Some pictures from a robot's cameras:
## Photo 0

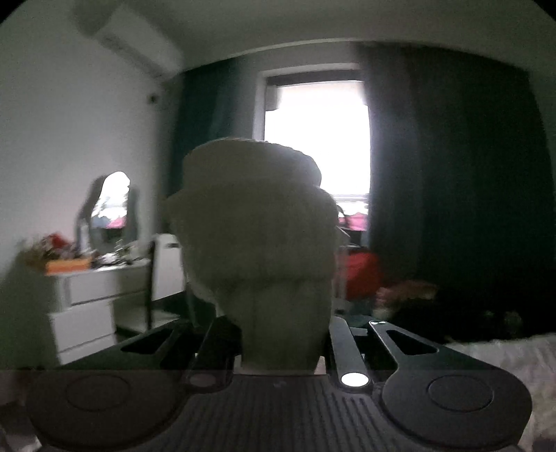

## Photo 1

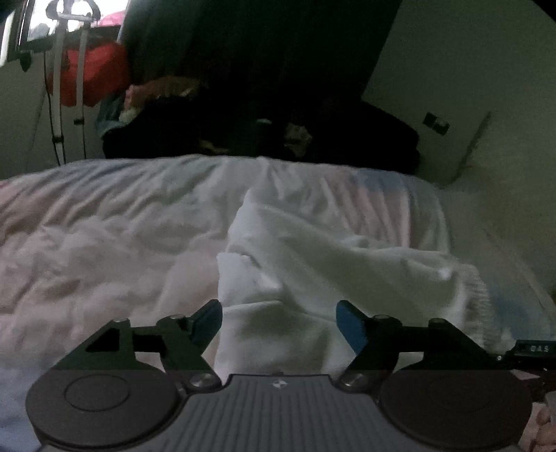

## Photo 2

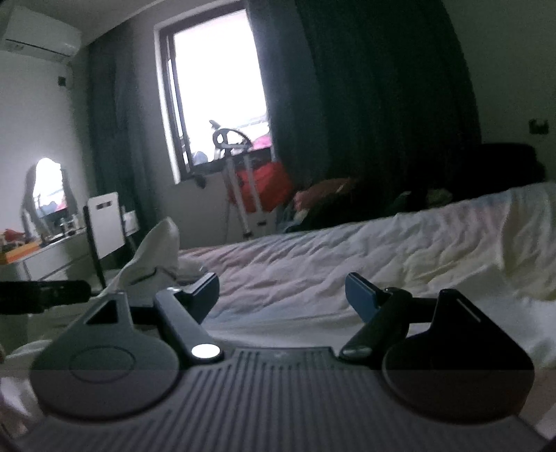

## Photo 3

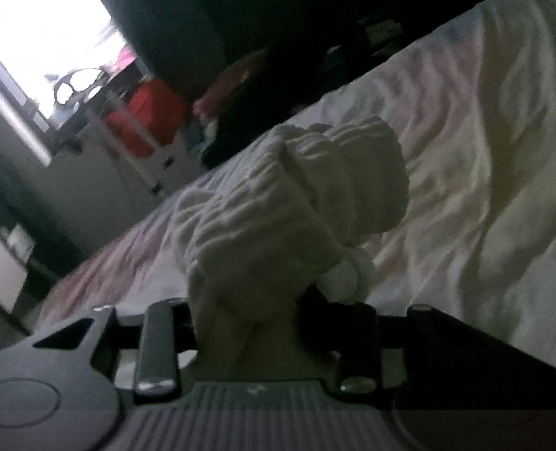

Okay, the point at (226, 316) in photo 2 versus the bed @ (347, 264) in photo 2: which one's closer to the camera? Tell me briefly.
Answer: Going with the point at (226, 316) in photo 2.
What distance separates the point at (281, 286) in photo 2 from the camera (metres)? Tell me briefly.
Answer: 0.51 metres, roughly.
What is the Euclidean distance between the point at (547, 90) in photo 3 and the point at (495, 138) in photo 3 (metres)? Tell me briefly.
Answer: Best guess: 0.13 metres.
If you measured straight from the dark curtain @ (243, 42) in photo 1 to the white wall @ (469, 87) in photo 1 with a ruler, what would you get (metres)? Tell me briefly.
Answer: approx 1.20 metres
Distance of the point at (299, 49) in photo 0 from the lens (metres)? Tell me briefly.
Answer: Depth: 1.70 metres.
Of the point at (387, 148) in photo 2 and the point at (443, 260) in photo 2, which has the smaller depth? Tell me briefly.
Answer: The point at (443, 260) in photo 2 is closest.
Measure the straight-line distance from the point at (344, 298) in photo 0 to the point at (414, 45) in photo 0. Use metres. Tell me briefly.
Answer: They're about 1.89 metres apart.
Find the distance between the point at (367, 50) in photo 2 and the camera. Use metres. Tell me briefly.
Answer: Maybe 1.41 metres.
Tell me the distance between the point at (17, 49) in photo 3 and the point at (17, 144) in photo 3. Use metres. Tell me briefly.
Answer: Estimated: 0.55 metres.
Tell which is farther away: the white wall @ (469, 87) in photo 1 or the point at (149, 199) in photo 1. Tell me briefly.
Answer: the white wall @ (469, 87) in photo 1
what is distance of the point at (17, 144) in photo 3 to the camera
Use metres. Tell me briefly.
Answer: 1.48 metres.
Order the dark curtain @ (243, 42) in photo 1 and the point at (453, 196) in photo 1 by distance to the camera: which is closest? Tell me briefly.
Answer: The point at (453, 196) in photo 1, I think.
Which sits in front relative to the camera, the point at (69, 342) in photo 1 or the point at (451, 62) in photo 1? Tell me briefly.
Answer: The point at (69, 342) in photo 1, I think.
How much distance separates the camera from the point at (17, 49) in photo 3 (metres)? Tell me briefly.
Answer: That's 1.33 metres.
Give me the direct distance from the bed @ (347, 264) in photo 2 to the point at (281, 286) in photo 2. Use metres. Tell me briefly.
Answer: Around 0.15 metres, point to point.
